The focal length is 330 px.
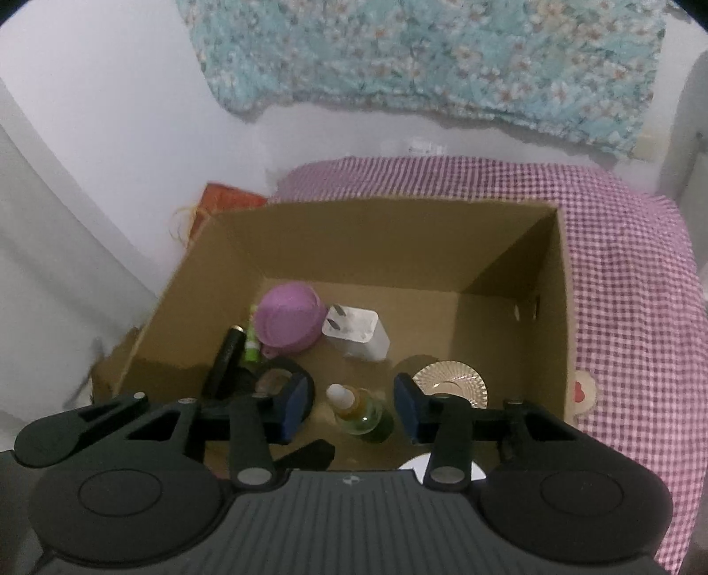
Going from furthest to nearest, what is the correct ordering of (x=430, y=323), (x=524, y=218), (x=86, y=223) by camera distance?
(x=86, y=223), (x=430, y=323), (x=524, y=218)

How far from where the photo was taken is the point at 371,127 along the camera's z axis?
0.85 metres

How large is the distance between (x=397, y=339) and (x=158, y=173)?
30.26 inches

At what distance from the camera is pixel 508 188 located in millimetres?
335

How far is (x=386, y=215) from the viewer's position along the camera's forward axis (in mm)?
235

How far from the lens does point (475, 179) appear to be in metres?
0.36

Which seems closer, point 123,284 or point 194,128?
point 194,128

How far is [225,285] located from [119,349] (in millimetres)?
946

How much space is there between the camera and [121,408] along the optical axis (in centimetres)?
12.0

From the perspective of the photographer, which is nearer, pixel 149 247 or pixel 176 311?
pixel 176 311

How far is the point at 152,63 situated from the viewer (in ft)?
1.86

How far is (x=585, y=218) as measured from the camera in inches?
11.02

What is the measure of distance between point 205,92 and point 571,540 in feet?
3.52

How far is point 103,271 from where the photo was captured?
2.843ft

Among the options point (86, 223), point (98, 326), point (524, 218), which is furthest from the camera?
point (98, 326)

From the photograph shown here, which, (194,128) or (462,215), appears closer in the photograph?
(462,215)

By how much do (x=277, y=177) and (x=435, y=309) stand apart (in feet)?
3.22

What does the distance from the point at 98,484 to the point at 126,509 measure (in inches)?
0.41

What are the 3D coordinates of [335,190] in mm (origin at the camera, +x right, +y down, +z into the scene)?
(-22, -152, 425)

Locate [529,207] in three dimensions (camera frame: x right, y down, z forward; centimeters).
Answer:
(11.4, -6.2, 18.4)

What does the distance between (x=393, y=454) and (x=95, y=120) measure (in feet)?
2.82

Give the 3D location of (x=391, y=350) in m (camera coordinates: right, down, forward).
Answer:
(0.035, 0.041, 0.279)

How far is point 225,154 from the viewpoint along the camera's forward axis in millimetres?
882
